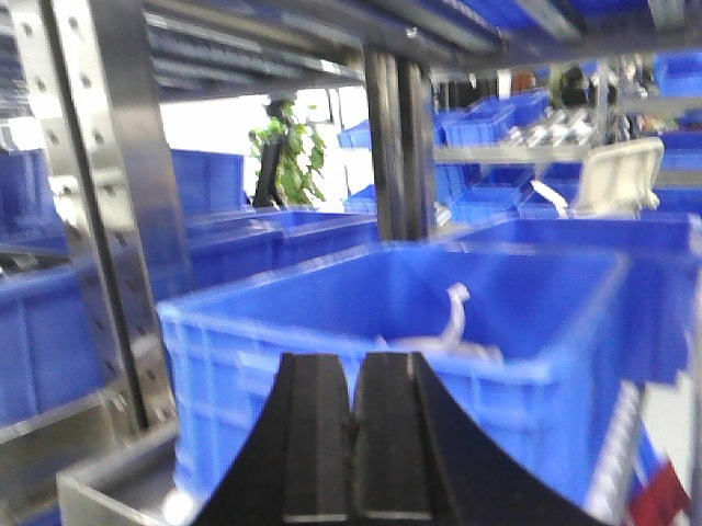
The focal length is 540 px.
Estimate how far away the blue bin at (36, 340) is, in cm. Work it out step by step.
Real size ≈ 14.6 cm
Endpoints: (21, 275), (53, 406)
Size in pixels = sqrt((53 - 21)^2 + (406 - 275)^2) = 135 px
Depth = focal length * real size / size in pixels = 540 * 14.6 / 135 = 58.4 cm
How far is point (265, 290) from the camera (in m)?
0.553
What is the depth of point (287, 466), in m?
0.084
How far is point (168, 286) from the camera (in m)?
0.546
